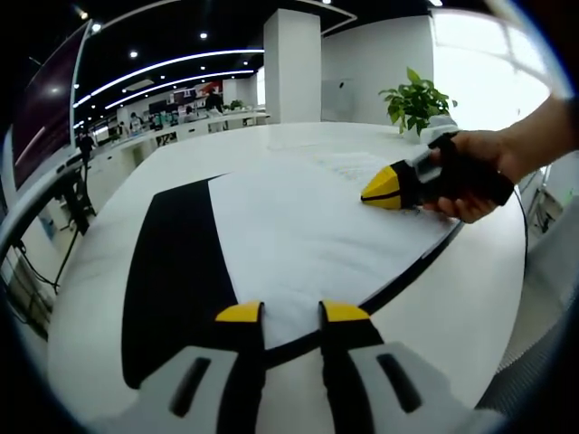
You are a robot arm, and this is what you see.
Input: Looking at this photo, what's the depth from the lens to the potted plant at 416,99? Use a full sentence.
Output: The depth of the potted plant at 416,99 is 23.7 inches.
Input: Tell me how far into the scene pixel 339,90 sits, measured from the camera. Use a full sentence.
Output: From the viewpoint of this photo, pixel 339,90 is 112.5 inches away.
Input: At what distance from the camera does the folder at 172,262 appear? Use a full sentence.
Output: The distance from the camera to the folder at 172,262 is 6.1 inches.
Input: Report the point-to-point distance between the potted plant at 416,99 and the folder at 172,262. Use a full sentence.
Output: A straight line from the potted plant at 416,99 to the folder at 172,262 would be 39.3 inches long.
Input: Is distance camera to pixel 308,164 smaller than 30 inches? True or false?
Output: true
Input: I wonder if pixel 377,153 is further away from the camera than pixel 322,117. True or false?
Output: false
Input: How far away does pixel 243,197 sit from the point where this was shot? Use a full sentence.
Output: Measured from the camera, pixel 243,197 is 10.0 inches away.
